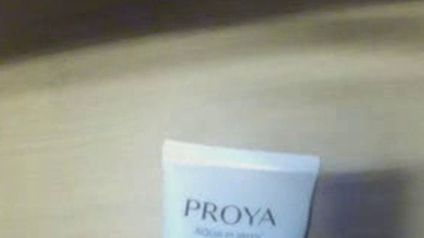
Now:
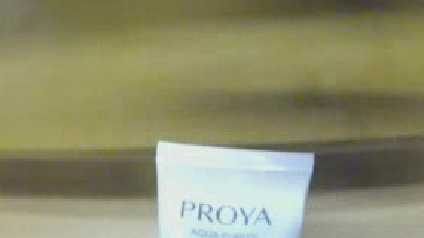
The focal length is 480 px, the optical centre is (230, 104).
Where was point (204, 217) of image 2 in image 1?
moved
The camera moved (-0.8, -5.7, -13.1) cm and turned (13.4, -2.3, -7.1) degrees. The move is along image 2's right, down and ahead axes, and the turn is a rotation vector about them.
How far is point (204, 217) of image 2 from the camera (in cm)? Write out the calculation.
In image 1: it moved, so can't triangulate
Depth ~ 12.2 cm
